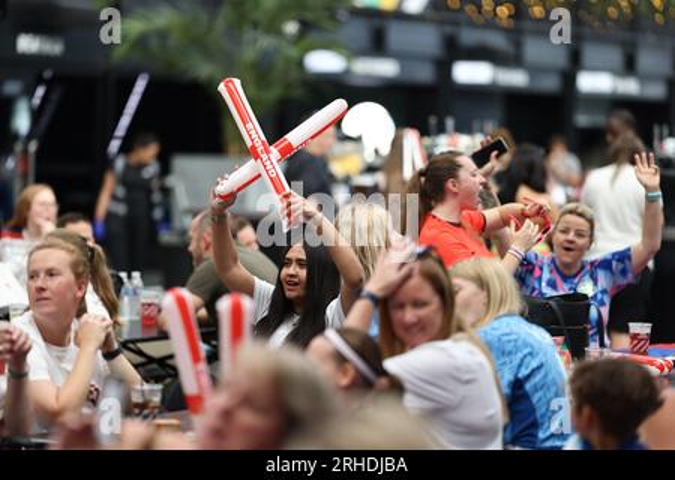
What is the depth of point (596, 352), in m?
6.203
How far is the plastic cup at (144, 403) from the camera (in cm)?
481.2
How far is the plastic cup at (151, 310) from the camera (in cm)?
854.7
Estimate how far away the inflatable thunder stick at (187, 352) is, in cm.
388.3
